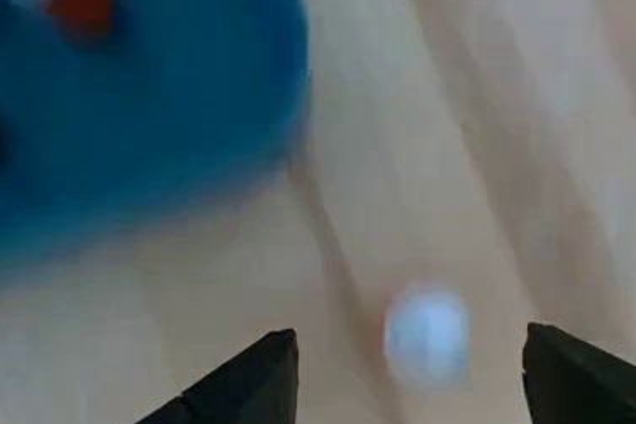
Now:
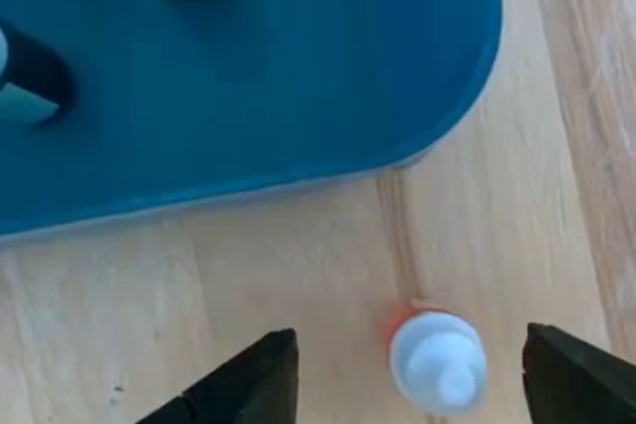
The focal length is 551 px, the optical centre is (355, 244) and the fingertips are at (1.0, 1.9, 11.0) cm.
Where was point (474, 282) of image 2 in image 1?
[395, 258]
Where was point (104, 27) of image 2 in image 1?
[22, 78]
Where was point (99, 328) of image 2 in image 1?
[64, 353]
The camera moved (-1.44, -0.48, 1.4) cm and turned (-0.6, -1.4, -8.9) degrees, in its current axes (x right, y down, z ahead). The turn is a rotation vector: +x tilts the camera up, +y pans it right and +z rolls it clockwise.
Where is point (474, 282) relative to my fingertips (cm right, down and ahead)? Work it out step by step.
In image 1: (395, 258)
Lens distortion: small
Without the rotation = (395, 258) rotated by (0.6, 1.4, 8.9) degrees = (406, 259)
Parallax in x = 406 - 474 = -68 px
Pixels from centre = 406 - 355 = 51 px
Depth = (focal length * move right - pixels from centre * move ahead) / parallax = (551 * (-1.44) - 51 * 1.4) / (-68) = (-793.44 - 71.4) / (-68) = -864.84 / (-68) = 12.7 cm
Right of the camera = (x - centre x) * depth / focal length = (474 - 355) * 12.7 / 551 = 2.7 cm
Down from the camera = (y - centre y) * depth / focal length = (282 - 244) * 12.7 / 551 = 0.9 cm
From the fingertips = (right, down, depth) - fingertips = (2.7, 0.9, 12.7) - (1.0, 1.9, 11.0) = (1.7, -1.0, 1.7) cm
If I closed now, would that point be between the fingertips? no
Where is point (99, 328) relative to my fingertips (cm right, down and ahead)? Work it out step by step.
In image 1: (64, 353)
Lens distortion: small
Without the rotation = (64, 353) rotated by (0.6, 1.4, 8.9) degrees = (69, 301)
Parallax in x = 69 - 99 = -30 px
Pixels from centre = 69 - 355 = -286 px
Depth = (focal length * move right - pixels from centre * move ahead) / parallax = (551 * (-1.44) - (-286) * 1.4) / (-30) = (-793.44 - (-400.4)) / (-30) = -393.04 / (-30) = 13.1 cm
Right of the camera = (x - centre x) * depth / focal length = (99 - 355) * 13.1 / 551 = -6.1 cm
Down from the camera = (y - centre y) * depth / focal length = (328 - 244) * 13.1 / 551 = 2.0 cm
From the fingertips = (right, down, depth) - fingertips = (-6.1, 2.0, 13.1) - (1.0, 1.9, 11.0) = (-7.1, 0.1, 2.1) cm
If I closed now, would that point be between the fingertips? no
